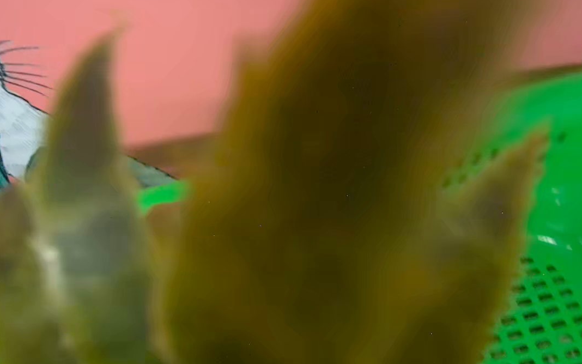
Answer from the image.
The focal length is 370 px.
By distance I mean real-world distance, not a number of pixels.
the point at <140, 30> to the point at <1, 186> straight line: 23.4 cm
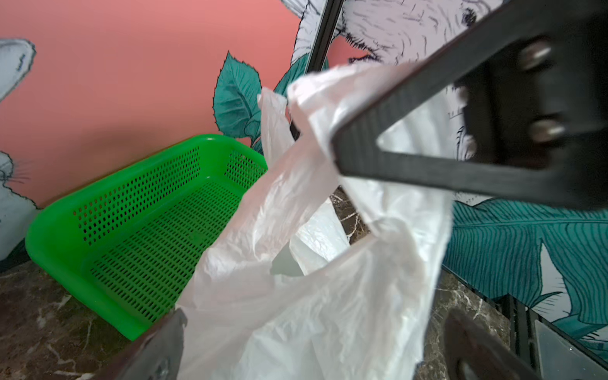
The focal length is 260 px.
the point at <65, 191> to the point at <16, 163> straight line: 7.9 cm
